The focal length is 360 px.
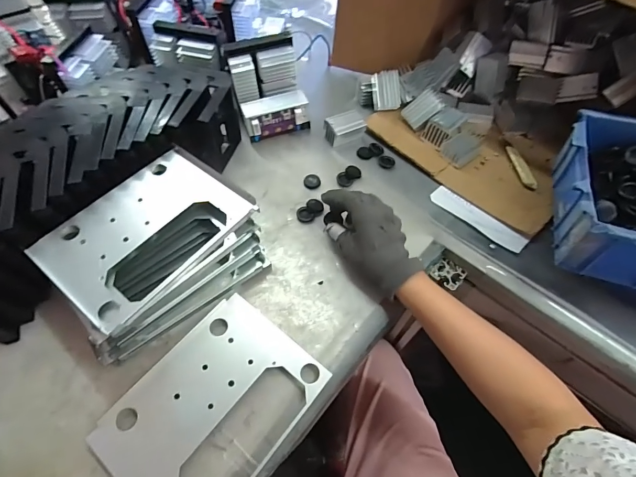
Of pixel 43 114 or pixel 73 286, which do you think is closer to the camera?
pixel 73 286

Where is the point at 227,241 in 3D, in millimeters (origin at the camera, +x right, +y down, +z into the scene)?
(-105, 4, 415)

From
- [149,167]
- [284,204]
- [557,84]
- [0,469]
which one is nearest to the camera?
[0,469]

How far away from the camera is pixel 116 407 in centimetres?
35.7

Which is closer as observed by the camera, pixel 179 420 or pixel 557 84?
pixel 179 420

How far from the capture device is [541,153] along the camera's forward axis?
583 millimetres

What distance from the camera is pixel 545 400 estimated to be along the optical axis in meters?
0.341

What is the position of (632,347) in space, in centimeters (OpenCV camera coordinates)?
(37.8, 13.1, 43.3)

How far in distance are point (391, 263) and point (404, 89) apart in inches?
12.94

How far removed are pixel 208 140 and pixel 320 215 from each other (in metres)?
0.180

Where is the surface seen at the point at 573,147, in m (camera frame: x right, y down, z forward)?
(0.314, -0.112, 0.442)

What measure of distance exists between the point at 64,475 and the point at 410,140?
0.603 m

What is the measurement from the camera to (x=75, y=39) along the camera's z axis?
0.529m

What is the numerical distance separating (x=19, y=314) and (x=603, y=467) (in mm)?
555

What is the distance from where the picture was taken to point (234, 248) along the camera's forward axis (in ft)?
1.391

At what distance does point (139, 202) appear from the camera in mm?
416

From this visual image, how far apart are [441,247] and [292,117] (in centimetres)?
29.4

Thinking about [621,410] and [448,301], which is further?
[621,410]

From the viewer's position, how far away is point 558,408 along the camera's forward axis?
0.336 metres

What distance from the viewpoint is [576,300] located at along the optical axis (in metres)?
0.449

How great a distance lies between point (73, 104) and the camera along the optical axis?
1.500 ft

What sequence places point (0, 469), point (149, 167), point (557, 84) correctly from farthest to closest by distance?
point (557, 84) → point (149, 167) → point (0, 469)

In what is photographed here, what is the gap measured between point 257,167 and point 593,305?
487 millimetres
